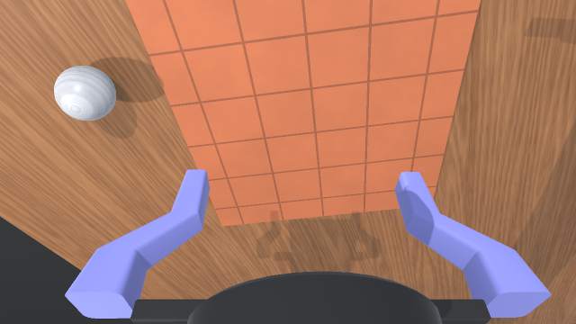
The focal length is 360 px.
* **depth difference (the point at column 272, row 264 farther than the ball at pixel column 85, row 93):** 22.9 cm.
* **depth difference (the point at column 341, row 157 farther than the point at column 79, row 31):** 9.0 cm.
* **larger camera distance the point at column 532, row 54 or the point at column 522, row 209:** The point at column 522, row 209.
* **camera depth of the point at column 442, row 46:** 26.6 cm.
